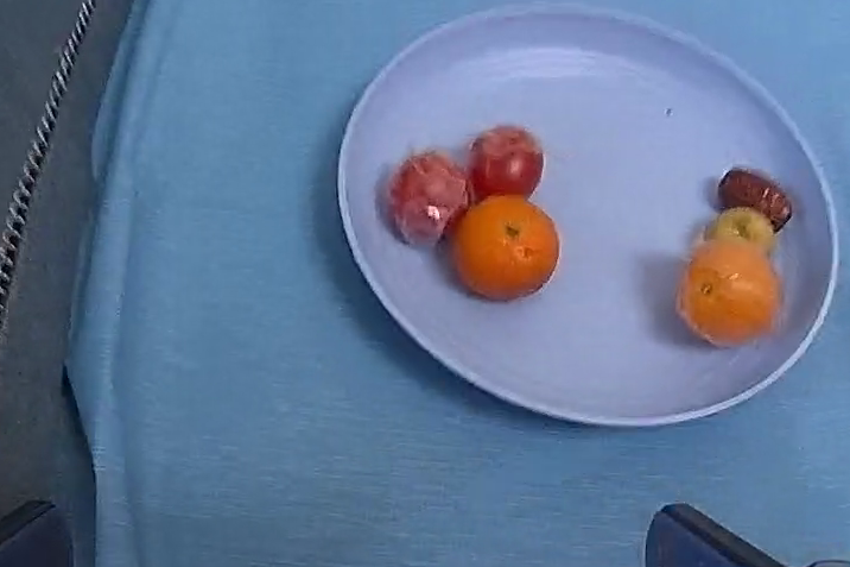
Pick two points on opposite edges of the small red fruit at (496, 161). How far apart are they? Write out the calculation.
Real size ≈ 2.9 cm
Edges: (469, 162), (543, 160)
Apparent size = sqrt((543 - 469)^2 + (162 - 160)^2) = 74 px
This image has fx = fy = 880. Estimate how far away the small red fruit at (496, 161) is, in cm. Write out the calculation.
Distance = focal length * real size / apparent size = 880 * 2.9 / 74 = 34.5 cm
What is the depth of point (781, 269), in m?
0.331
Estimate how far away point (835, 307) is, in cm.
32.9
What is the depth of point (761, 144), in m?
0.358
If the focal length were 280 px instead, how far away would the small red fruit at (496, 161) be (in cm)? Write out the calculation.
Distance = focal length * real size / apparent size = 280 * 2.9 / 74 = 11.0 cm
